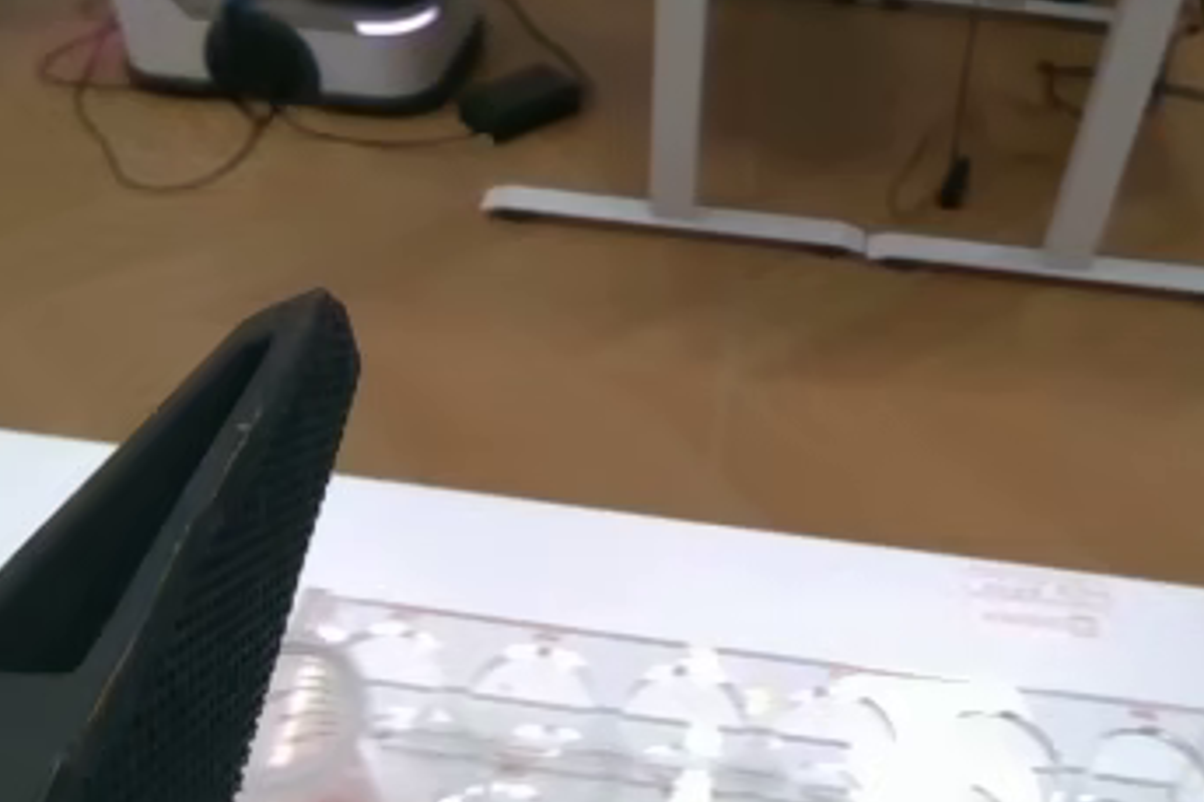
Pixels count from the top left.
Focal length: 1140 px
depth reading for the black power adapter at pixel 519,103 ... 1.930 meters
